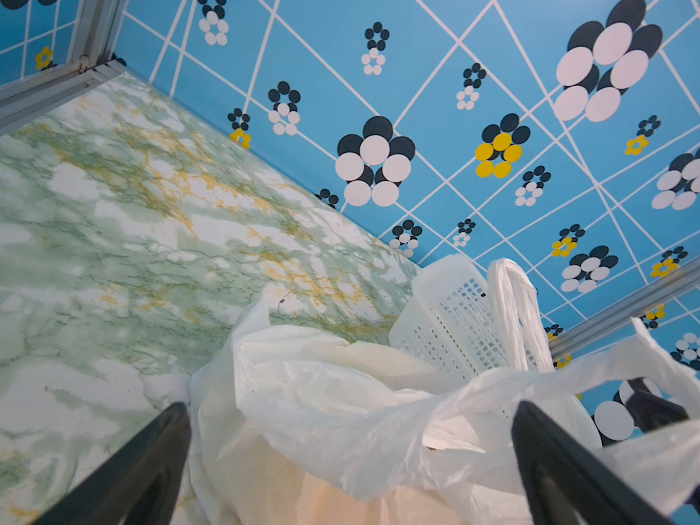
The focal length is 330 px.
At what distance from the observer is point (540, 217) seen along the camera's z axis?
0.699 m

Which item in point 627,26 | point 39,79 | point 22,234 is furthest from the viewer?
point 627,26

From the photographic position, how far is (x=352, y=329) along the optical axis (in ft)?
1.581

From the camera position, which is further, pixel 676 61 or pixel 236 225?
pixel 676 61

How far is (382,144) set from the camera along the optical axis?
0.594 m

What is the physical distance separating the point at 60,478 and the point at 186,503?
0.083 m

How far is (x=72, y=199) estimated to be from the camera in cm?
32.1

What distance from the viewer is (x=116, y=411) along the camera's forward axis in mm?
260

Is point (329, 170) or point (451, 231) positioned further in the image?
point (451, 231)

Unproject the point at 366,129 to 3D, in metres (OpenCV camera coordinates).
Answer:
(0.030, -0.226, 0.576)

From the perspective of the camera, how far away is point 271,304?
412 mm

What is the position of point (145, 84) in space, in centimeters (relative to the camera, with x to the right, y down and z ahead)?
(-33.8, -27.6, 51.9)

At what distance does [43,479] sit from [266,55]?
51.9 cm

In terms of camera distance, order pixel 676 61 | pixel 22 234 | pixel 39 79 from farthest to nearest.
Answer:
pixel 676 61 > pixel 39 79 > pixel 22 234

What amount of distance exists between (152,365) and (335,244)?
1.109 feet

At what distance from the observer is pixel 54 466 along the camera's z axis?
8.91 inches

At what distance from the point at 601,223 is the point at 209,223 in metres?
0.777

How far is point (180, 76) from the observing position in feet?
1.692

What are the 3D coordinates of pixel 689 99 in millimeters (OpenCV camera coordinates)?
(587, -263, 545)

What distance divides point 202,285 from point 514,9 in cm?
56.2

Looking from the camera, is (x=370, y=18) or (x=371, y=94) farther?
(x=371, y=94)

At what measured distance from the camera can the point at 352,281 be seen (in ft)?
1.791

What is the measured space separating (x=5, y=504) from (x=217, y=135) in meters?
0.459
